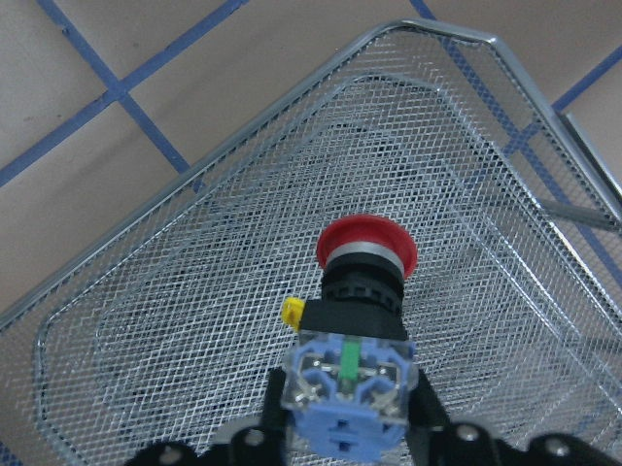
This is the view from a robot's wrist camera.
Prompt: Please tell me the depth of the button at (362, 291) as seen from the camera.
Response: 6.3 inches

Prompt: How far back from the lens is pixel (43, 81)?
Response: 13.3 inches

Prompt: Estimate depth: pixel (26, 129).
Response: 13.2 inches

